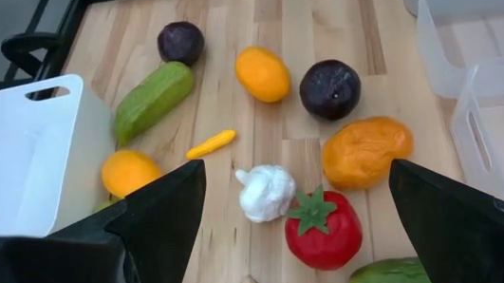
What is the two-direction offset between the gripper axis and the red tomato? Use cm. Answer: right: 3.4 cm; down: 11.4 cm
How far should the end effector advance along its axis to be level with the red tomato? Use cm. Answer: 11.0 cm
